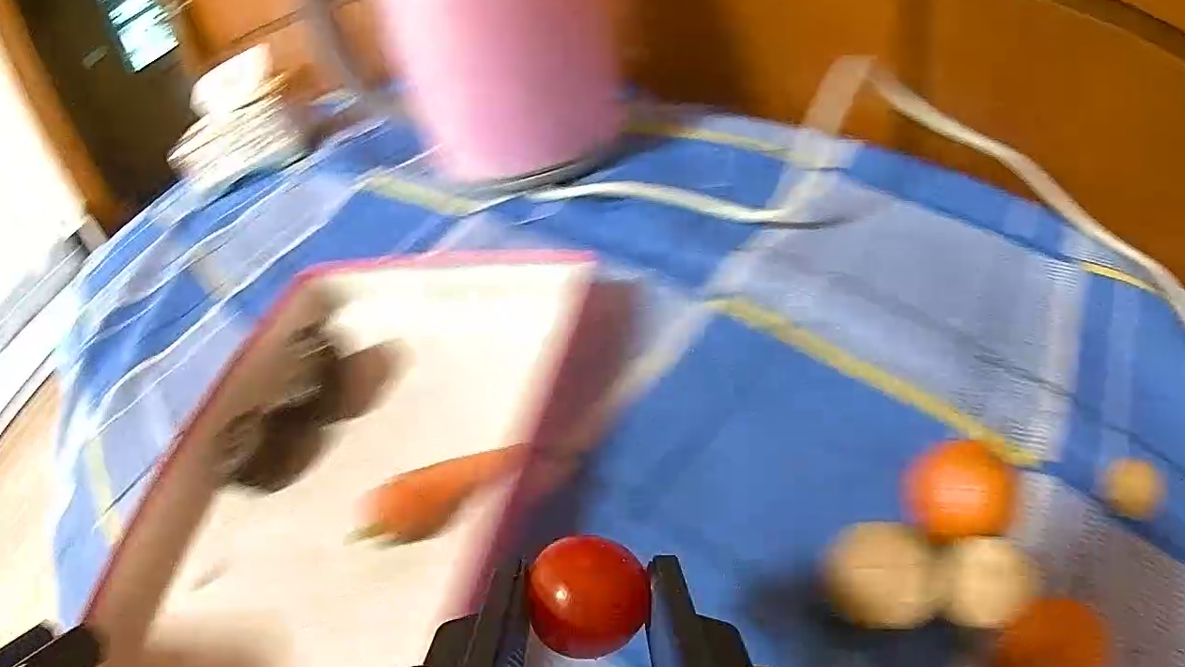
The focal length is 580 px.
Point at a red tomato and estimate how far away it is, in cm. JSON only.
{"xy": [590, 595], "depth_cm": 10.8}
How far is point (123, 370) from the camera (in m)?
0.349
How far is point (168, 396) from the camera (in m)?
0.314
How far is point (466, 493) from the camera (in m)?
0.213
